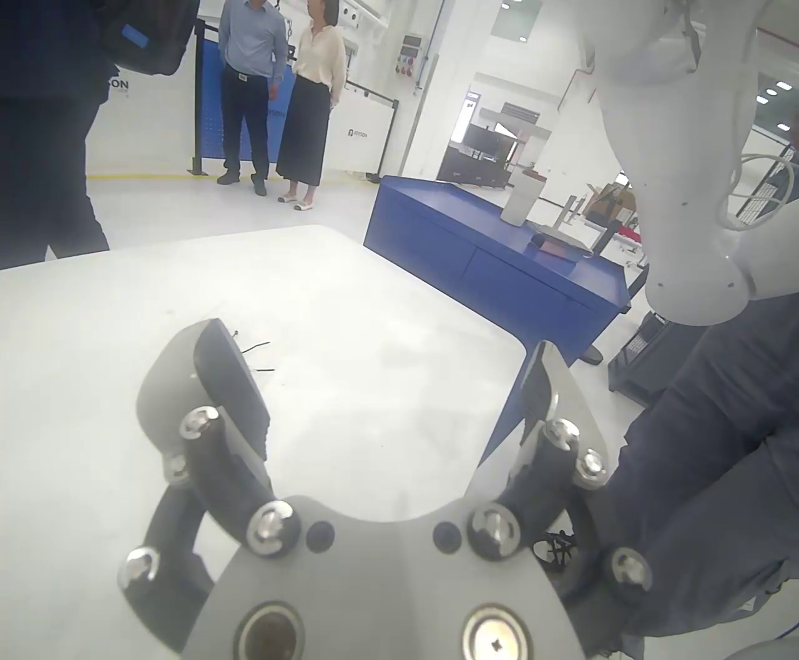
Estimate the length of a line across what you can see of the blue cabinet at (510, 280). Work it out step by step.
True size ~ 60.7 cm
Endpoints: (372, 213), (605, 327)
Size in pixels = sqrt((605 - 372)**2 + (327 - 213)**2) = 259 px
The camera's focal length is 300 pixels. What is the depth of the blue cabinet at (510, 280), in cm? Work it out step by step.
Depth = focal length * true size / size in pixels = 300 * 60.7 / 259 = 70.3 cm
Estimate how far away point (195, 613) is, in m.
0.055
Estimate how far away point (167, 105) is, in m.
2.326
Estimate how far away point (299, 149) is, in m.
2.551
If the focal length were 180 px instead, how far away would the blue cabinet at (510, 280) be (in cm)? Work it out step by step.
Depth = focal length * true size / size in pixels = 180 * 60.7 / 259 = 42.2 cm
